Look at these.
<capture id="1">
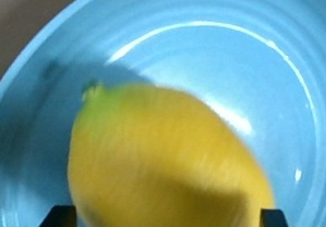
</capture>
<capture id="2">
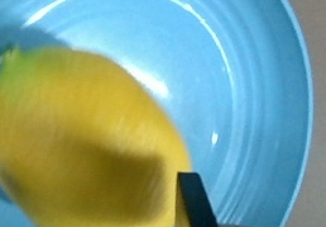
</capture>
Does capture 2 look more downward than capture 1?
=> yes
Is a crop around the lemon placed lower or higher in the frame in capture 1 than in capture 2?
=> lower
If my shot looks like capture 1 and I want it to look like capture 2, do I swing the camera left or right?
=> right
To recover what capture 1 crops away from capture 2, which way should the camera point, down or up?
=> down
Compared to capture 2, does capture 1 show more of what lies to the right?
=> no
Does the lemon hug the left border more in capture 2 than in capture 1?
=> yes
